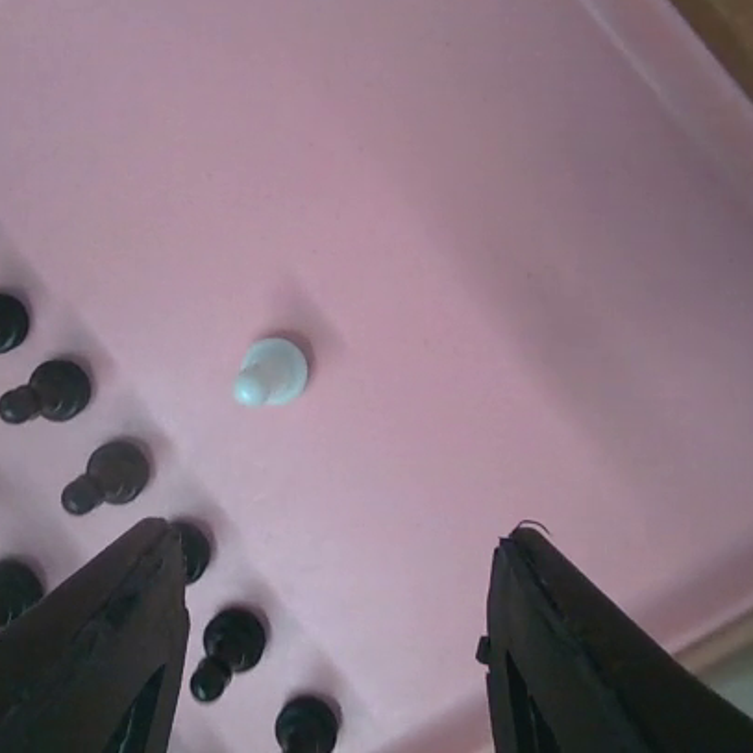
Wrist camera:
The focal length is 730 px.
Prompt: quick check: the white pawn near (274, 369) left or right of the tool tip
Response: left

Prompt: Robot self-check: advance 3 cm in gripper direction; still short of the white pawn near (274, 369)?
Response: yep

